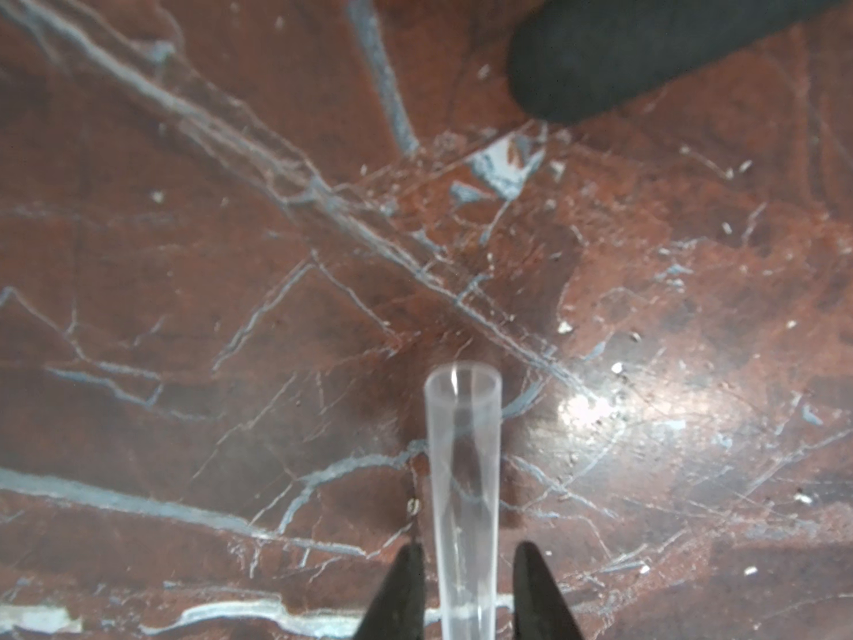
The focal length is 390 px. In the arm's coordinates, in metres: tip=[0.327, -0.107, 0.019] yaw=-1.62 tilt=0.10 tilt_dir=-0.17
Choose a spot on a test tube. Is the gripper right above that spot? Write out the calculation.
Test tube: pixel (464, 385)
Spot straight below the gripper: (468, 536)
Offset right in the image ≈ 0.000 m
Offset up in the image ≈ 0.042 m
Image right, in the arm's axes = (cos(yaw), sin(yaw)) = (cos(-1.62), sin(-1.62)) = (-0.049, -0.999)
Image up, in the arm's axes = (-sin(yaw), cos(yaw)) = (0.999, -0.049)
Move = offset right × image right + offset up × image up = 0.000 × (-0.049, -0.999) + 0.042 × (0.999, -0.049) = (0.042, -0.002) m
Goal = tip + move = (0.327, -0.107) + (0.042, -0.002) = (0.369, -0.109) m
Distance to move = √(0.042² + (-0.002)²) = 0.042 m
Lined up (within 0.02 m)? 0.042 ≥ 0.02, so no
